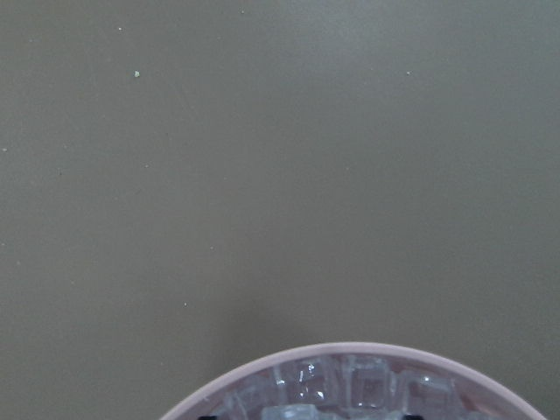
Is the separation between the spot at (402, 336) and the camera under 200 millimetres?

No

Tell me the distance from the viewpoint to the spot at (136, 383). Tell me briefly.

The estimated depth of the spot at (136, 383) from the camera is 229 millimetres.

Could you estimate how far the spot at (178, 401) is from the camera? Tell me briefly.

Measured from the camera, the spot at (178, 401) is 228 millimetres away.

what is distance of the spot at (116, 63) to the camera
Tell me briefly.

The spot at (116, 63) lies at roughly 263 millimetres from the camera.

